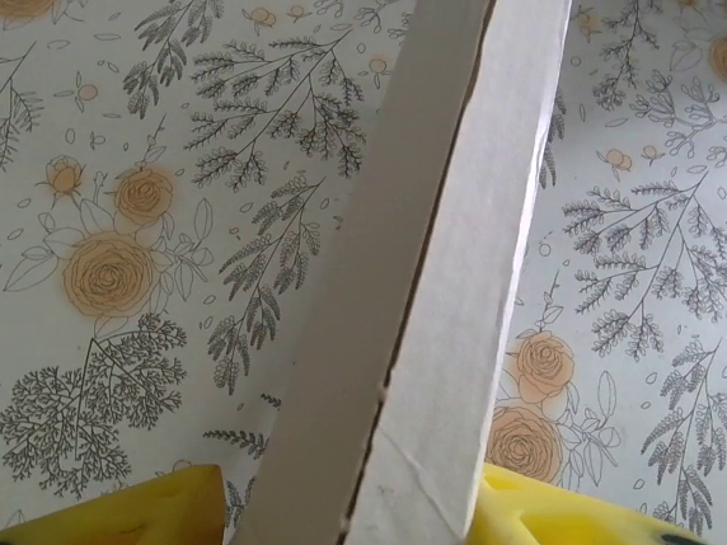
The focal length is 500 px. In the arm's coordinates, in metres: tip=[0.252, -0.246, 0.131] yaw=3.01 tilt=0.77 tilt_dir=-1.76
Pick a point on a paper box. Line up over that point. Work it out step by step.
Paper box: at (361, 507)
Spot straight below the gripper: (334, 486)
Offset right in the image ≈ 0.001 m
Offset up in the image ≈ -0.002 m
Image right, in the arm's axes = (cos(yaw), sin(yaw)) = (cos(3.01), sin(3.01)) = (-0.991, 0.131)
Image up, in the arm's axes = (-sin(yaw), cos(yaw)) = (-0.131, -0.991)
Move = offset right * image right + offset up * image up = 0.001 * (-0.991, 0.131) + (-0.002) * (-0.131, -0.991) = (-0.001, 0.002) m
Target = tip + move = (0.252, -0.246) + (-0.001, 0.002) = (0.251, -0.244) m
Length of the move = sqrt((-0.001)^2 + 0.002^2) = 0.002 m
Already lined up (within 0.02 m)? 0.002 < 0.02, so yes
